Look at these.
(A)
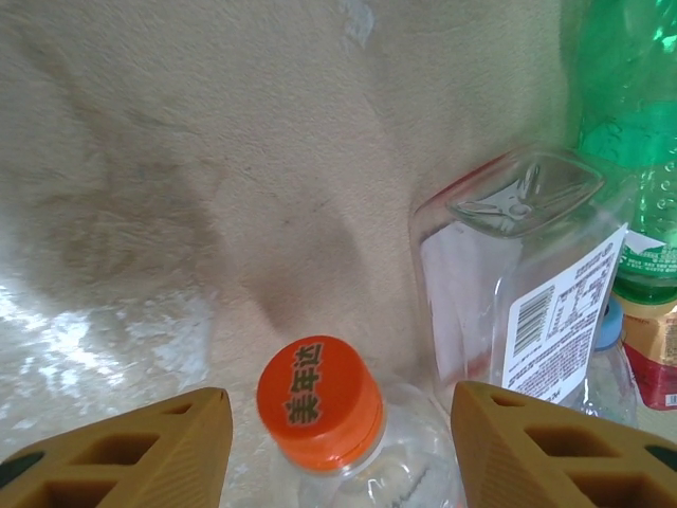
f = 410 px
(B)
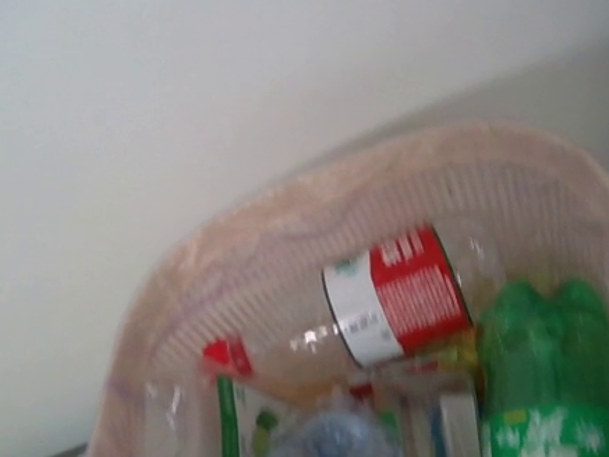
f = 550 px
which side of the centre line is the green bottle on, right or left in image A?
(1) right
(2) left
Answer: 1
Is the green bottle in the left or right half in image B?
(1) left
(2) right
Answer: 2
